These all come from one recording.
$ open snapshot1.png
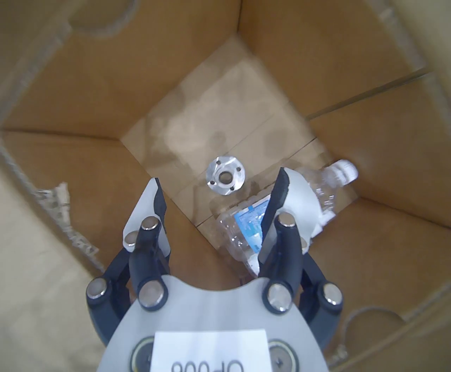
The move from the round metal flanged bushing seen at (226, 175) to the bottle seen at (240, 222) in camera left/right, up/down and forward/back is 15 millimeters to the right, 57 millimeters down and 42 millimeters back.
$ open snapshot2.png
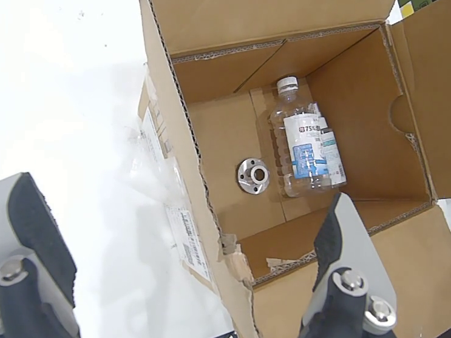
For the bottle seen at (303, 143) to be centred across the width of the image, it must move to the left.
